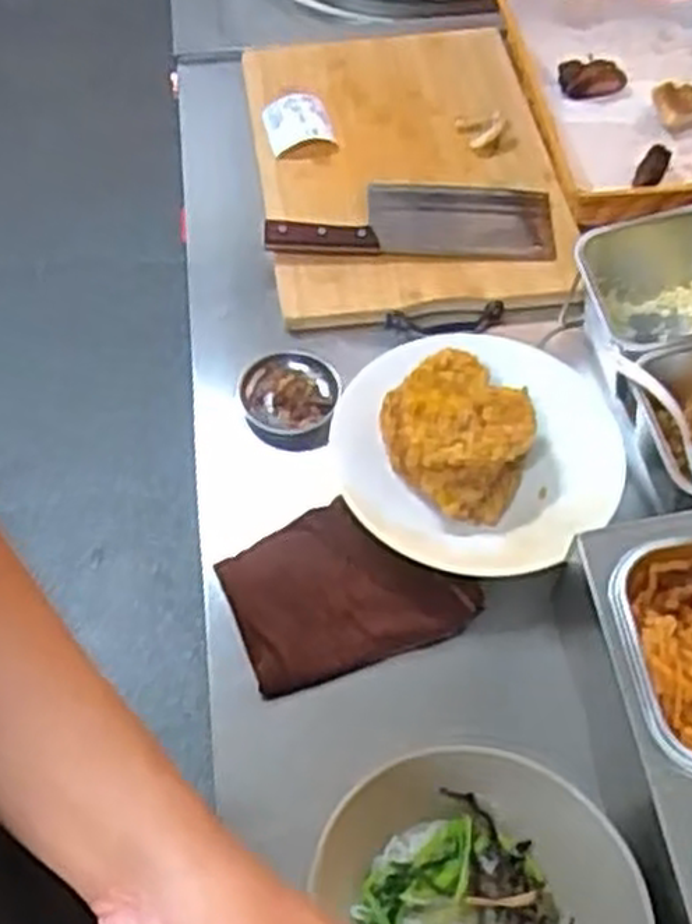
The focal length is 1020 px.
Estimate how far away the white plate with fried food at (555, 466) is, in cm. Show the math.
Opposite edges: (330, 455), (625, 455)
Physical size: about 24.7 cm
Apparent size = 625 - 330 = 295 px
Depth = focal length * physical size / apparent size = 1020 * 24.7 / 295 = 85.4 cm
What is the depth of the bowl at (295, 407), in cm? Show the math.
Opposite edges: (238, 391), (340, 391)
Physical size: about 9.7 cm
Apparent size = 340 - 238 = 102 px
Depth = focal length * physical size / apparent size = 1020 * 9.7 / 102 = 97.0 cm
